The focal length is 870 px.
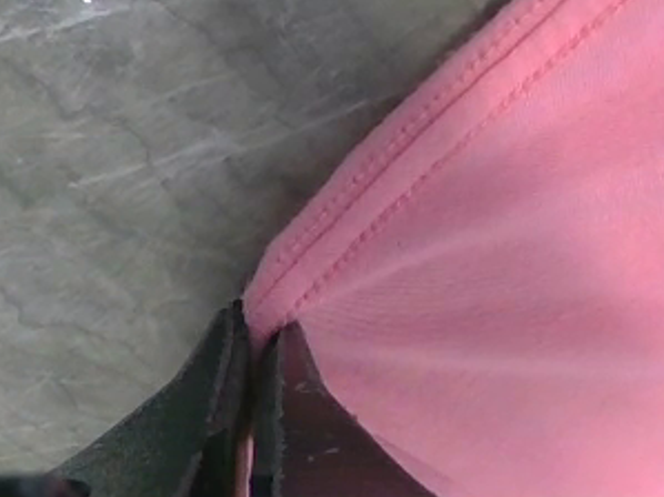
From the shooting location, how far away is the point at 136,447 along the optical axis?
0.287 feet

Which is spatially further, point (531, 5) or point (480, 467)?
point (480, 467)

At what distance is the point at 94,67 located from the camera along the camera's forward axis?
0.132 meters

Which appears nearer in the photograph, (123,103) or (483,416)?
(123,103)

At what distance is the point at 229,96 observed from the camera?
13.6cm

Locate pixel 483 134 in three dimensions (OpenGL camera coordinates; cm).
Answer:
(2.4, 1.8, -13.8)

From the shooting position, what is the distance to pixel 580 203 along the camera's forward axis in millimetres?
146

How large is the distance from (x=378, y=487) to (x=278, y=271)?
0.069m

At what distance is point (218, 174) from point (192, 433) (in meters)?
0.061

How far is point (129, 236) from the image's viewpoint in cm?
14.8

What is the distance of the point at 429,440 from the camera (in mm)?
171

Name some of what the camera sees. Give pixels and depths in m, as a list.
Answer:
- pink t-shirt [658,247]: 0.152 m

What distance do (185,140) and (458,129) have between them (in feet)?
0.143

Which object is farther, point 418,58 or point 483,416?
point 483,416

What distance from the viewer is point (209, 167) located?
14.2cm

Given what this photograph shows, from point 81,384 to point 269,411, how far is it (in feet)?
0.243

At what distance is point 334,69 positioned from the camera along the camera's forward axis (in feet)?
0.443

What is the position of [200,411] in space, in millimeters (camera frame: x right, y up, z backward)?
(-15, -18, -99)
